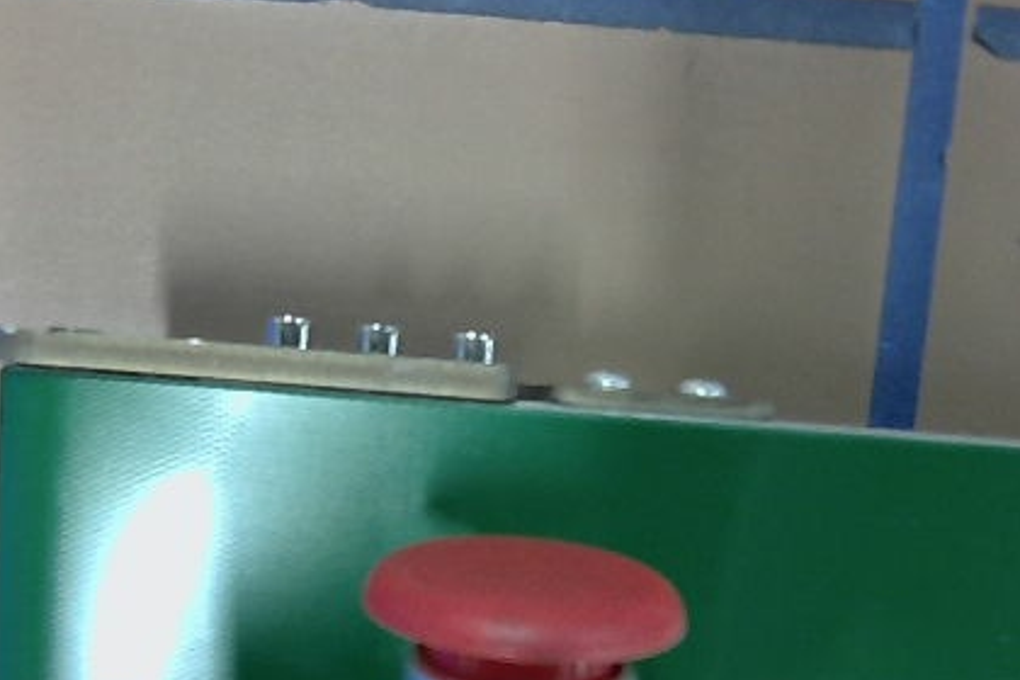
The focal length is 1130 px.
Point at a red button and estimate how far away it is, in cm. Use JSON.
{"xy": [508, 613], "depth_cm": 13.4}
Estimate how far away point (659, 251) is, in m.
0.234
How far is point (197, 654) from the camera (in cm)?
17.3
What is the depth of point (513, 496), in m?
0.170
